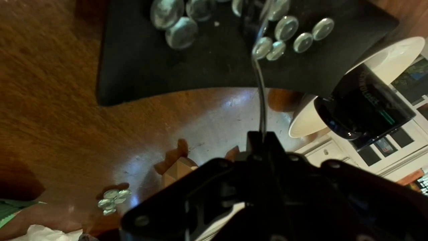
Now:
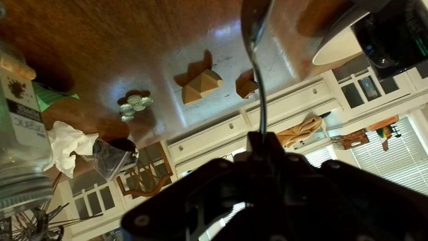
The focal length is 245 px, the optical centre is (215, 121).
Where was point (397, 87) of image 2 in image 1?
[411, 140]
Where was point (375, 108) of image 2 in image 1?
[395, 164]
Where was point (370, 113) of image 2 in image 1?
[391, 170]
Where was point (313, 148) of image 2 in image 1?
hidden
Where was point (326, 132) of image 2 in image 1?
hidden
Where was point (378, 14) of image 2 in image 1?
[336, 91]
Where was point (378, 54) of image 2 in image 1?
[342, 128]
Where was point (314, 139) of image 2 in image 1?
hidden
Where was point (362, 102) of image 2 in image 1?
[379, 159]
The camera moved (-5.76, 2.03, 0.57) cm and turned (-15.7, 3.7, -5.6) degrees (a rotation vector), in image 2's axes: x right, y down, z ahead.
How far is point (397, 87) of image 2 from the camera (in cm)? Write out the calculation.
Same point in image 1: (411, 140)
Lens distortion: small
Corrected for the turn = (411, 140) rotated by (15.7, -3.7, 5.6) degrees = (388, 91)
Disparity in x = 388 − 397 = -9 px, too small to triangulate
Estimated depth ≈ 183.1 cm
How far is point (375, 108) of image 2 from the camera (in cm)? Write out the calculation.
Same point in image 1: (395, 164)
Lens distortion: small
Corrected for the turn = (395, 164) rotated by (15.7, -3.7, 5.6) degrees = (367, 112)
Disparity in x = 367 − 375 = -8 px, too small to triangulate
Estimated depth ≈ 182.2 cm
